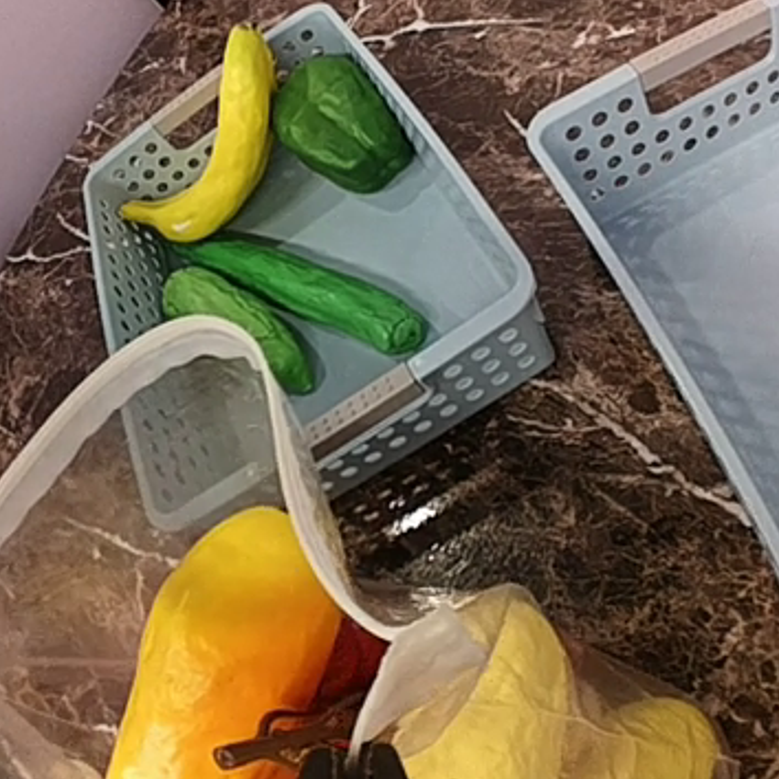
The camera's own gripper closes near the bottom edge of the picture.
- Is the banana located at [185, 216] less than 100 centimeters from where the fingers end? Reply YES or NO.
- YES.
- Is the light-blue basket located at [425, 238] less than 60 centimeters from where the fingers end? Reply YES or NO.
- YES.
